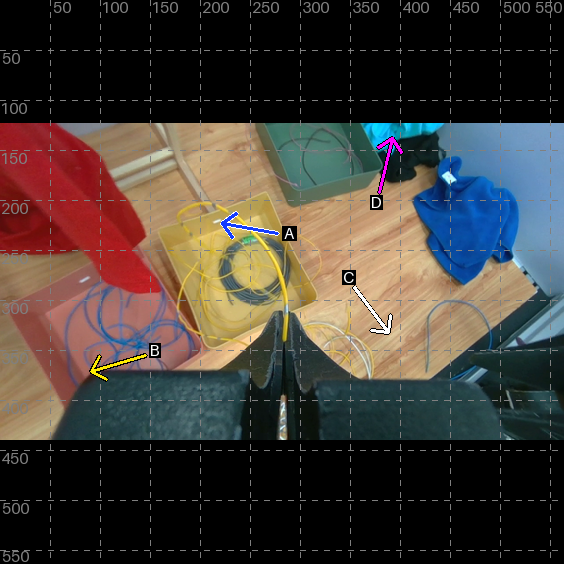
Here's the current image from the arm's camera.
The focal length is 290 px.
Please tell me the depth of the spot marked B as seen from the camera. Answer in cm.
42.2 centimeters.

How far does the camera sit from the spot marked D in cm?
57.8 centimeters.

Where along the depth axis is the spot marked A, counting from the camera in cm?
49.0 centimeters.

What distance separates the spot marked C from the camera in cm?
50.2 centimeters.

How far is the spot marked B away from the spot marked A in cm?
30.4 centimeters.

